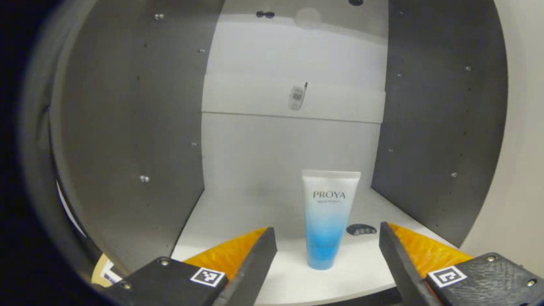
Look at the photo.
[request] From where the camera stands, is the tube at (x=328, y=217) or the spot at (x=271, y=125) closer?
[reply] tube at (x=328, y=217)
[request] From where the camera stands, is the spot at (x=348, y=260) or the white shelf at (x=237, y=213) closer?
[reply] spot at (x=348, y=260)
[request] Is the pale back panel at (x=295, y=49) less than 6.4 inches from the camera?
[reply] no
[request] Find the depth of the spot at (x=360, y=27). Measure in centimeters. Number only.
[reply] 34.8
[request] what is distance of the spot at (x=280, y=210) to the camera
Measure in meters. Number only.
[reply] 0.359
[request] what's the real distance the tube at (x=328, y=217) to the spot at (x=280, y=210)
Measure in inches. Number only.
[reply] 7.2
